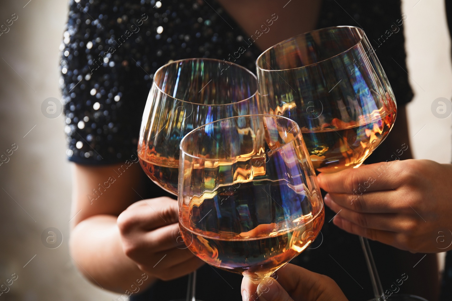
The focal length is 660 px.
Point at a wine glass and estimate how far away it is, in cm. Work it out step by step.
Pixel: (248, 194)
Edge pixels: (238, 116), (259, 281)
Span in pixels = √((259 - 238)² + (281 - 116)²) = 166 px
Physical span ≈ 11.3 cm
Distance from the camera = focal length · physical span / span in pixels = 660 · 11.3 / 166 = 44.9 cm
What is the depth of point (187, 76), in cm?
60.5
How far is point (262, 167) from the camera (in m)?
0.44
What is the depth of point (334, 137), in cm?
50.9
